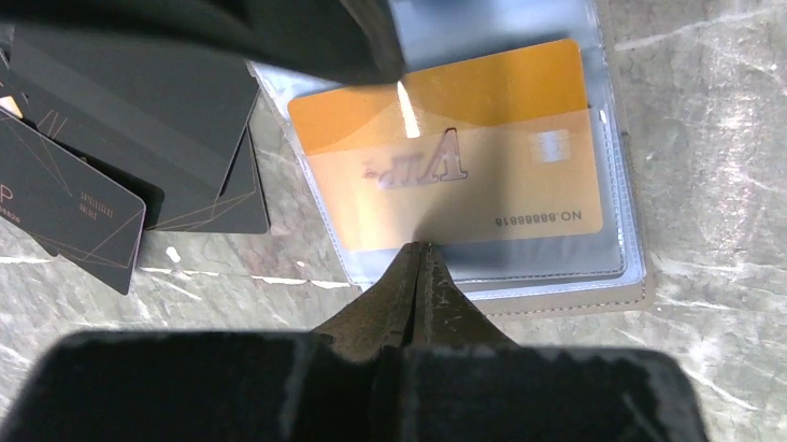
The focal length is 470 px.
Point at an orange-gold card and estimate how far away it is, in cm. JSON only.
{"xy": [452, 158], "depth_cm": 13.4}
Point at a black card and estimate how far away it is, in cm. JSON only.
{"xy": [53, 196], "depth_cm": 18.4}
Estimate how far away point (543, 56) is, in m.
0.12
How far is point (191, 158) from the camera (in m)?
0.17
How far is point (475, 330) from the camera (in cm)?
8.1
